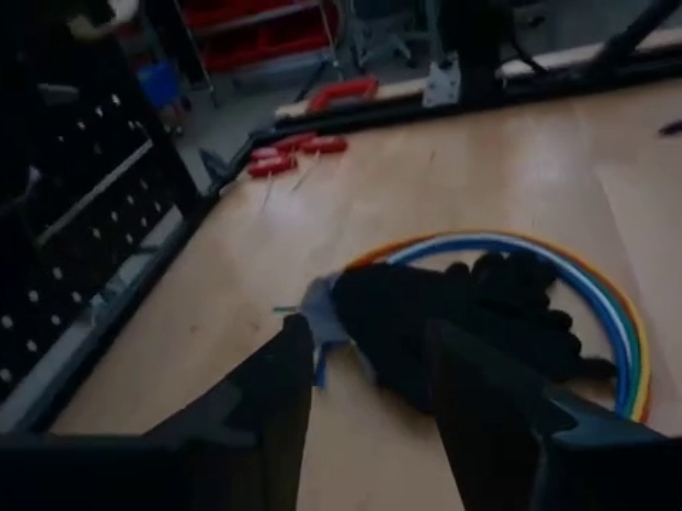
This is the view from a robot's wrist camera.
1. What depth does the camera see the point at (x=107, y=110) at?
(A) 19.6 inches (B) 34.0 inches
A
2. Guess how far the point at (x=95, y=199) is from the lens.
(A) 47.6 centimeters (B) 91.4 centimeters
A
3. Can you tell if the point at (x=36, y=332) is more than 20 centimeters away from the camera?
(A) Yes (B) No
A
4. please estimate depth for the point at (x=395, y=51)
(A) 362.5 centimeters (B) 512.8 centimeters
A
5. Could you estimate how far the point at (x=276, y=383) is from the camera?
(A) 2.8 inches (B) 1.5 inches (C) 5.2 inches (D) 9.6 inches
A
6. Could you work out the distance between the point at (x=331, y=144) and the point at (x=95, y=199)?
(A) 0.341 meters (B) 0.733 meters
A
